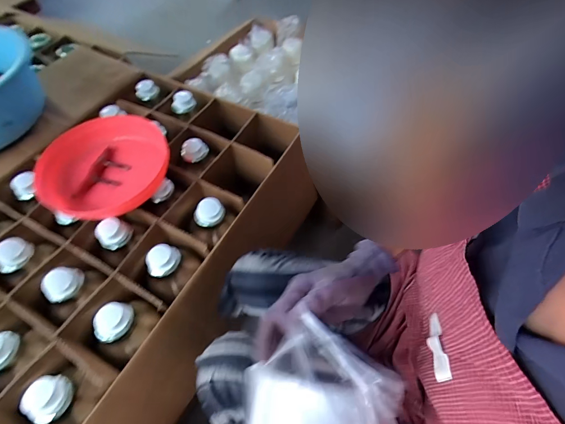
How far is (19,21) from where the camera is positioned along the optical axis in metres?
1.018

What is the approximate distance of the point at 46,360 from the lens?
458 millimetres

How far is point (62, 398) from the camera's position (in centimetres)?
42.2

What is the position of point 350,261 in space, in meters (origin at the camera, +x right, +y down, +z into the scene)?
(0.079, 0.057, 0.368)

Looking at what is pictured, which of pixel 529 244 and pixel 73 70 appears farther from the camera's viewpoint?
pixel 73 70

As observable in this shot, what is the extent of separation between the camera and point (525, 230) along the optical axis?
214 millimetres

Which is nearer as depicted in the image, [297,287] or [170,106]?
[297,287]

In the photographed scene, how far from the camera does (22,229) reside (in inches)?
23.04

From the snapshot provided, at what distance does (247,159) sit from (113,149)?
27.2 cm

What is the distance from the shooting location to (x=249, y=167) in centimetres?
71.5

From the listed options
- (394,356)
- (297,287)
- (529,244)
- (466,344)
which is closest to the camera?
(529,244)

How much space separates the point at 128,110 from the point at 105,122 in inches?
6.20

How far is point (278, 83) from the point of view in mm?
1108

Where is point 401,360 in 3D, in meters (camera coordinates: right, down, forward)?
(0.166, 0.207, 0.441)

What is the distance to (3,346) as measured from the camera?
45.5 cm

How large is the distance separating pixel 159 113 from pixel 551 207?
744 mm

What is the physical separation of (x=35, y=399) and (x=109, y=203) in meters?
0.311

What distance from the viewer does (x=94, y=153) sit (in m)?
0.636

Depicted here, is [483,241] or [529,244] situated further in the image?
[483,241]

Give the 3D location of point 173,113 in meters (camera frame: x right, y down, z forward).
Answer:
(-0.263, -0.238, 0.770)

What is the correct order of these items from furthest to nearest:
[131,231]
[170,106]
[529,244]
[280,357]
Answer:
[170,106]
[131,231]
[280,357]
[529,244]

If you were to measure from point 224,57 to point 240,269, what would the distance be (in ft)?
3.172

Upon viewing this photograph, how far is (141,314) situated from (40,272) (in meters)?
0.195
